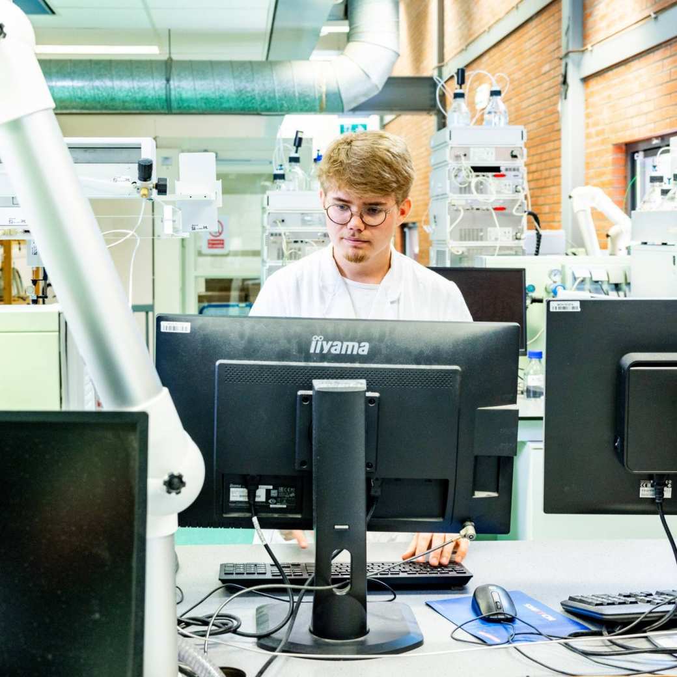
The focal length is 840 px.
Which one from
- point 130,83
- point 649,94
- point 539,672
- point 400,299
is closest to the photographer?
point 539,672

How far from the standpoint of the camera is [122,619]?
2.43 feet

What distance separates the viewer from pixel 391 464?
119 cm

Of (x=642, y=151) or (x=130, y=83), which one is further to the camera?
(x=130, y=83)

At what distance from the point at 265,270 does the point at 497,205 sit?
4.51 feet

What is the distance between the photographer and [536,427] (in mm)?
2674

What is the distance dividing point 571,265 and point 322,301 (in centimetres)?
162

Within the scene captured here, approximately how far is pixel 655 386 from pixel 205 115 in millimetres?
6545

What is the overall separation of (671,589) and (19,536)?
106 cm

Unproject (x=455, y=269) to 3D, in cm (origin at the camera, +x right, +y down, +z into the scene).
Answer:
(41, -24, 297)

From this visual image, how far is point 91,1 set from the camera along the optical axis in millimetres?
5457

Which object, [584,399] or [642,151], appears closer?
[584,399]

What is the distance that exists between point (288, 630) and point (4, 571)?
0.50 m

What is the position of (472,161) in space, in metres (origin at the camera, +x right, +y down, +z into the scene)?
(0.72, -0.95, 4.54)

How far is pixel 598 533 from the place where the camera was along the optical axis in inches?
104

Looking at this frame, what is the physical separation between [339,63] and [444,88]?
86cm

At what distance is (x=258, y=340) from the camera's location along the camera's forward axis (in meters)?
1.19

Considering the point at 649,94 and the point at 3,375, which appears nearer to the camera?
the point at 3,375

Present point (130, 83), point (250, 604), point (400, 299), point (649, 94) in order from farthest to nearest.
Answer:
point (130, 83) → point (649, 94) → point (400, 299) → point (250, 604)

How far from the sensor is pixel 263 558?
1531 mm

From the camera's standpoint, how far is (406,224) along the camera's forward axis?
1003 cm

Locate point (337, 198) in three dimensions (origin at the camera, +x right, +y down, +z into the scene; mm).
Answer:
(-2, -298, 1792)

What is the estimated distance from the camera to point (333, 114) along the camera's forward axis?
7039mm
